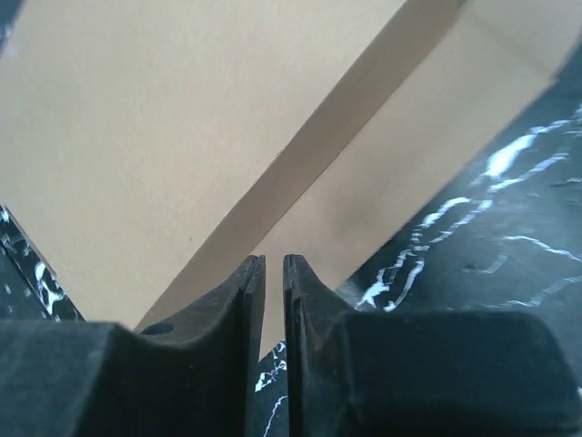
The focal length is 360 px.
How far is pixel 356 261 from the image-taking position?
0.699 ft

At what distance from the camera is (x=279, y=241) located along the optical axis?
0.752 feet

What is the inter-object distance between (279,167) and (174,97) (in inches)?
2.47

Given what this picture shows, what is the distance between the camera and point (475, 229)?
0.189 m

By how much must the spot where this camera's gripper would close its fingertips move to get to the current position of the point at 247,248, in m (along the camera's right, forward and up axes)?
(-0.020, 0.079, 0.000)

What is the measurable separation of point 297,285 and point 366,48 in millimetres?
100

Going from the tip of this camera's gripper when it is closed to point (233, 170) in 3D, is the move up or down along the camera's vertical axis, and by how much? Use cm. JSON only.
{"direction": "up", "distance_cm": 4.0}

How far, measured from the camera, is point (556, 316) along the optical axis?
0.179 meters

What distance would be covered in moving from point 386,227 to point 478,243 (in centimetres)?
4.9

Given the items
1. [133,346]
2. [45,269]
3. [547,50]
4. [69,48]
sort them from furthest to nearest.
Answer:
[45,269] > [69,48] > [547,50] > [133,346]

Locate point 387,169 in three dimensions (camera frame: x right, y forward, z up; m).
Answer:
(0.054, 0.202, 0.029)

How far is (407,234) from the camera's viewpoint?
0.202 meters

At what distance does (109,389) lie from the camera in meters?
0.029

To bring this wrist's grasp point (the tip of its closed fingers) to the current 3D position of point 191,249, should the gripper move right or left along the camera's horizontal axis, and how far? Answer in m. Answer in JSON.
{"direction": "left", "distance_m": 0.042}

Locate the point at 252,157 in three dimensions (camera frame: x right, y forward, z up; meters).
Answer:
(-0.018, 0.163, 0.029)

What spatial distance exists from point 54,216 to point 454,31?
247 millimetres

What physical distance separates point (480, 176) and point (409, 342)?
0.181 metres

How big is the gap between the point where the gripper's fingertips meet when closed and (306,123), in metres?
0.061

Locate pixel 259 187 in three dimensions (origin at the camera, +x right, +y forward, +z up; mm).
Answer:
(-15, 170, 16)

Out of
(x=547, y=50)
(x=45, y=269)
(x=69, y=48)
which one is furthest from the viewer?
(x=45, y=269)

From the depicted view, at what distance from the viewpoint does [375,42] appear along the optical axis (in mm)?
143

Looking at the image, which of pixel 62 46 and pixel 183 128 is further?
pixel 62 46

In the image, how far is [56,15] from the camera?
0.648 feet

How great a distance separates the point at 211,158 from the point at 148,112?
1.73 inches

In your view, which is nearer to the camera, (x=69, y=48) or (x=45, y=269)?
(x=69, y=48)

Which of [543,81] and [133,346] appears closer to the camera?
[133,346]

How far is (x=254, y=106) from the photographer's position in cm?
16.0
